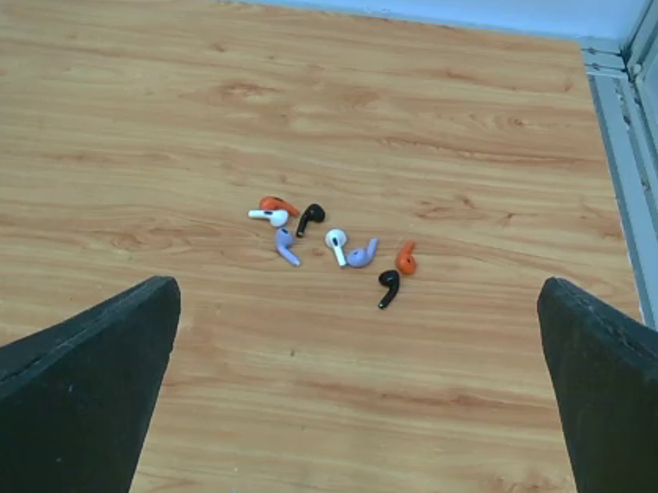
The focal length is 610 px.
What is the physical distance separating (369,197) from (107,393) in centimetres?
42.4

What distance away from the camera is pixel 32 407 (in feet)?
0.309

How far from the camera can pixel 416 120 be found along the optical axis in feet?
1.931

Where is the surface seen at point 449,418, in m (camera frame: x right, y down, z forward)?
(0.083, 0.117, 0.417)

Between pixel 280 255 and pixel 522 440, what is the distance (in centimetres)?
22.5

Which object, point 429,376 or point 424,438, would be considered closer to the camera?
point 424,438

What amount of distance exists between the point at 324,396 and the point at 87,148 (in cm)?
30.9

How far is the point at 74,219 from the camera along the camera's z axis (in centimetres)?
50.7

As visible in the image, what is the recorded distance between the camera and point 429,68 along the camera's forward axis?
0.636 metres

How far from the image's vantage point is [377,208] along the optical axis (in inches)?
20.57

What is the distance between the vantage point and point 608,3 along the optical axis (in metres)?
0.670

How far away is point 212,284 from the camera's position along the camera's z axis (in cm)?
47.4

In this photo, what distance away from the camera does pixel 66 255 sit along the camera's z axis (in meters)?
0.486

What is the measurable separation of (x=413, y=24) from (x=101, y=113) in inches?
13.79

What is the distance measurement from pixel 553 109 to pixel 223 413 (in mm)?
435

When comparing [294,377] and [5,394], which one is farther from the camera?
[294,377]

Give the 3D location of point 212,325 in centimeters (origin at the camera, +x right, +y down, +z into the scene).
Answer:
(-8.3, 5.7, 45.5)

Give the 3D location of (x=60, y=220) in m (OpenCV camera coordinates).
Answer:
(-0.213, -0.021, 0.505)

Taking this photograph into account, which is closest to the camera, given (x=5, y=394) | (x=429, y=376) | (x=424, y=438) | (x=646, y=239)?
(x=5, y=394)

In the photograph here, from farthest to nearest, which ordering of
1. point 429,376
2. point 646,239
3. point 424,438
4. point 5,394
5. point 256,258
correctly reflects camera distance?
point 646,239 → point 256,258 → point 429,376 → point 424,438 → point 5,394

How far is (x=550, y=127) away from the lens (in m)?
0.590

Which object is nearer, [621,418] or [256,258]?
[621,418]

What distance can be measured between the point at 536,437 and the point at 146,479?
0.253 metres
